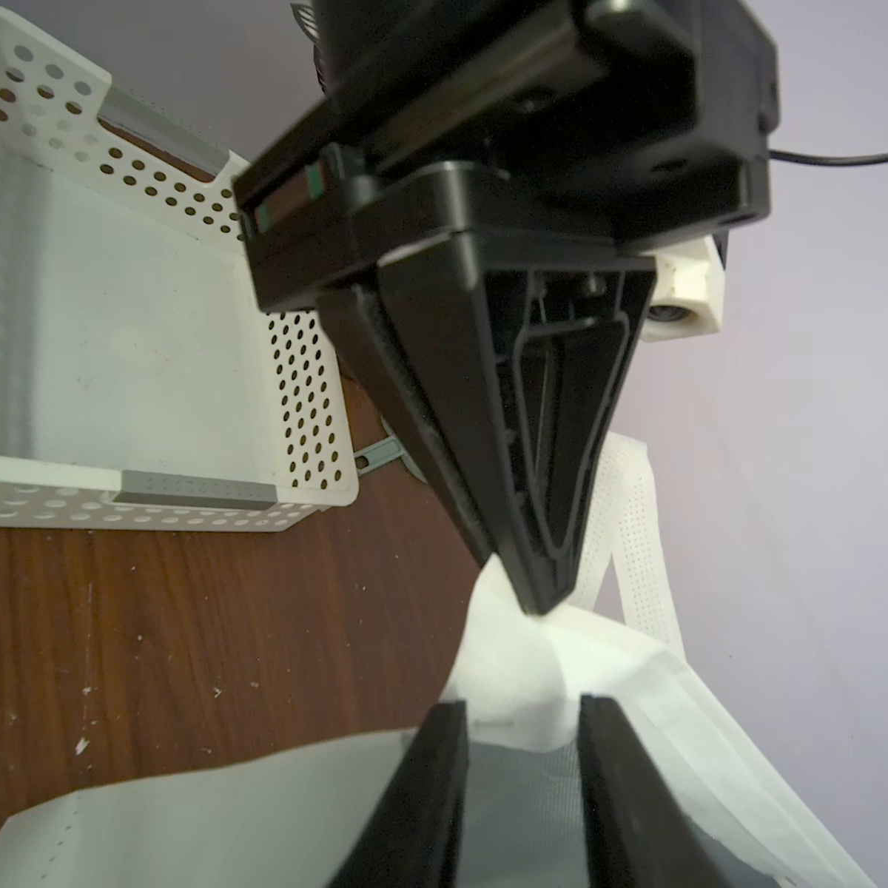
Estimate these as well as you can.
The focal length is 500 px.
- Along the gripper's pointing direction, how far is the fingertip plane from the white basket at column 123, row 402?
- around 27.2 cm
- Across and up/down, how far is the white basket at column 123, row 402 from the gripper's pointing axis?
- 27.8 cm left / 4.7 cm down
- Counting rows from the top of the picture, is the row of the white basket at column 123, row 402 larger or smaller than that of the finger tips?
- smaller
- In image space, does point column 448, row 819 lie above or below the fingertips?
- below
